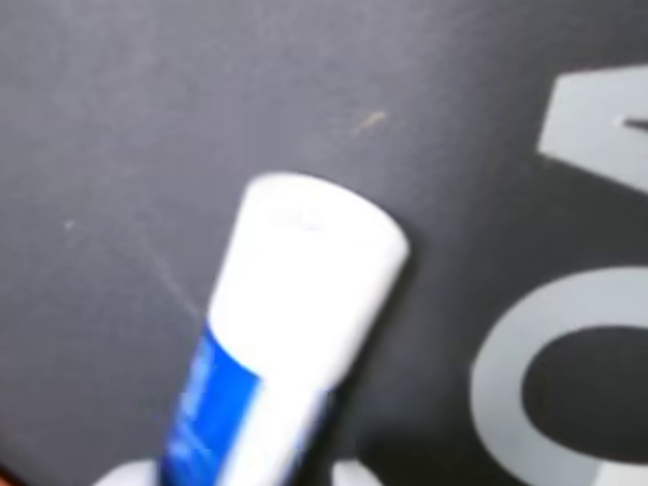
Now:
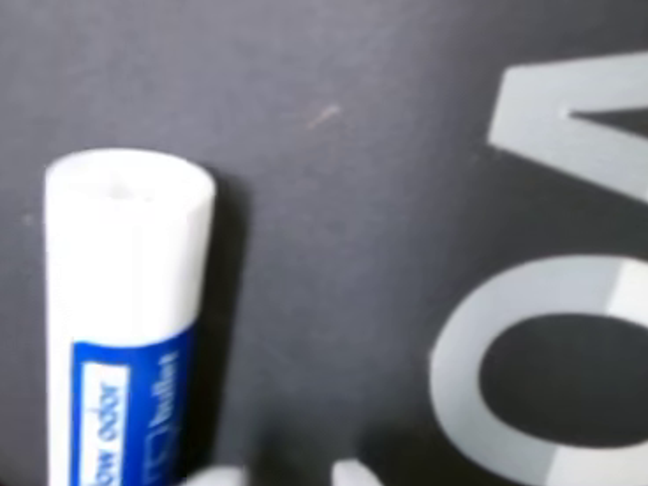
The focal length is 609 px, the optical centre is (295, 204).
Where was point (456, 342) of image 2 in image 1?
[500, 354]
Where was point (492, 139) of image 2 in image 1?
[542, 148]
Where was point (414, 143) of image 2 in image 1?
[461, 151]
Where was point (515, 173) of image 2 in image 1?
[565, 182]
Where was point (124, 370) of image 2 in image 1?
moved
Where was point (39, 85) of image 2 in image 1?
[82, 90]
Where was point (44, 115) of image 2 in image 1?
[86, 120]
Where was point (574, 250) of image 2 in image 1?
[625, 262]
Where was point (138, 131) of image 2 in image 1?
[179, 136]
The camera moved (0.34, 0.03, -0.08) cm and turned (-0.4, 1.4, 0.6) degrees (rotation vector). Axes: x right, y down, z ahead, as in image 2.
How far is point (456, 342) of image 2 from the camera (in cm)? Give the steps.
Match in image 1: (500, 354)
Lens distortion: small
Without the rotation = (500, 354) rotated by (0.4, -1.4, -0.6) degrees = (485, 346)
Disparity in x = 485 - 456 = 29 px
Pixels from centre = 485 - 295 = 190 px
Depth = (focal length * move right - pixels from centre * move ahead) / disparity = (609 * 0.34 - 190 * (-0.08)) / 29 = (207.06 - (-15.2)) / 29 = 222.26 / 29 = 7.7 cm
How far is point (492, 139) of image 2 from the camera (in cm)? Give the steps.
Match in image 1: (542, 148)
Lens distortion: small
Without the rotation = (542, 148) rotated by (0.4, -1.4, -0.6) degrees = (524, 142)
Disparity in x = 524 - 492 = 32 px
Pixels from centre = 524 - 295 = 229 px
Depth = (focal length * move right - pixels from centre * move ahead) / disparity = (609 * 0.34 - 229 * (-0.08)) / 32 = (207.06 - (-18.32)) / 32 = 225.38 / 32 = 7.0 cm
